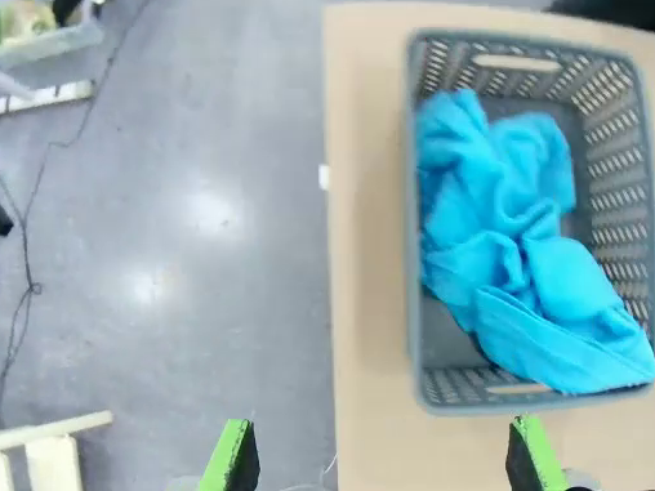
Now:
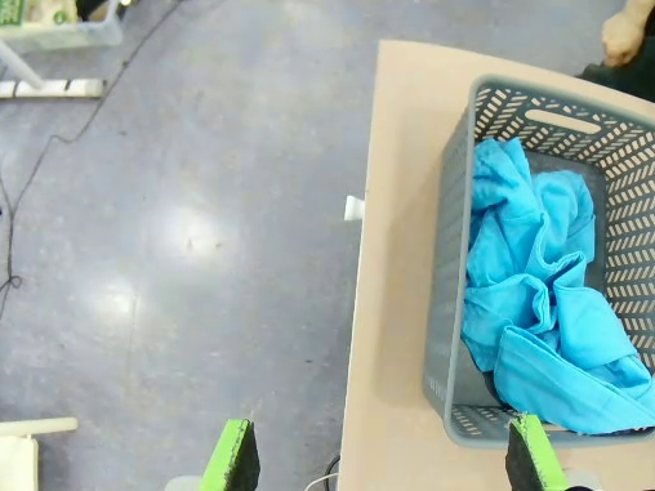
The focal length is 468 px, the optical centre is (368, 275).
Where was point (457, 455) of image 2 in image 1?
[450, 418]
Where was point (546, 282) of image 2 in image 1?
[512, 238]
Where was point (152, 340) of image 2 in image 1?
[174, 325]
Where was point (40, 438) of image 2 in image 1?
[79, 435]
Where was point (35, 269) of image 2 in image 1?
[54, 274]
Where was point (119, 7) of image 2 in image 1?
[94, 6]
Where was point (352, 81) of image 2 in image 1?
hidden
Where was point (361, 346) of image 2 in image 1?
[340, 318]
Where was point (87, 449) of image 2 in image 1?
[124, 440]
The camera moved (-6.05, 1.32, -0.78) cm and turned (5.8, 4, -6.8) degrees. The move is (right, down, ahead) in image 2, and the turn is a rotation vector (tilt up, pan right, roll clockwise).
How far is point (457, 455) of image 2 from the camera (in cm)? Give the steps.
Match in image 1: (450, 418)
Lens distortion: too large to triangulate
Depth by eye ≈ 46.2 cm
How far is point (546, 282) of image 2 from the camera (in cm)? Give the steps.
Match in image 1: (512, 238)
Lens distortion: too large to triangulate
Depth by eye ≈ 39.4 cm
